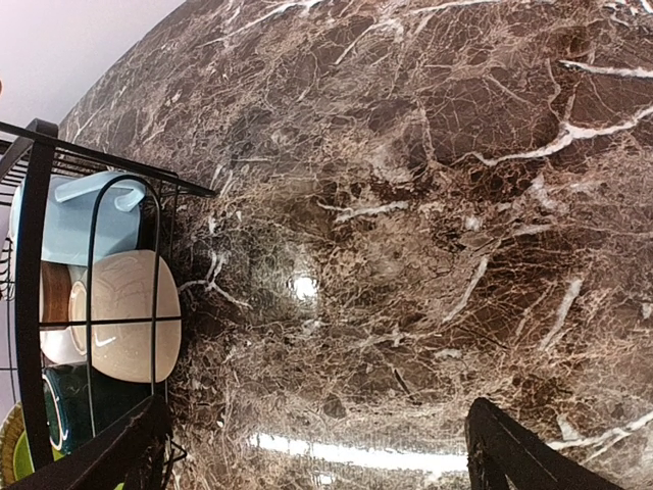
Pixel x=29, y=364 is at a depth of 13 cm.
From where the picture was taken, pixel x=34, y=260 is about 14 cm away.
Between pixel x=343, y=90 and pixel x=430, y=128, the one more in the foreground is pixel x=430, y=128.
Pixel x=343, y=90 lies at a distance from pixel x=29, y=364 of about 26 cm.
